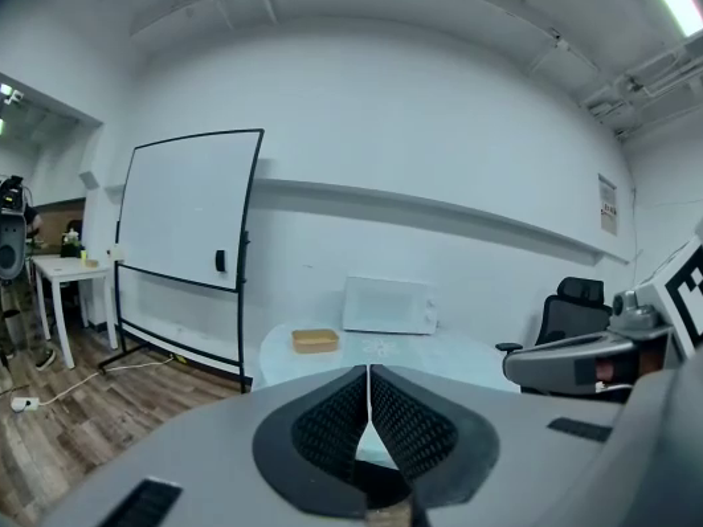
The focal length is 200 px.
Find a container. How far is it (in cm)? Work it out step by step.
Position in the image: (314, 342)
Edge pixels: (291, 341), (339, 341)
Size in the image = 339 − 291 = 48 px
Physical size ≈ 16.9 cm
Distance from the camera = focal length × physical size / size in the image = 200 × 16.9 / 48 = 70.4 cm
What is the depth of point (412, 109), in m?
1.041
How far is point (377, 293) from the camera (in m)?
0.863
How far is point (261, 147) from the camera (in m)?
1.045
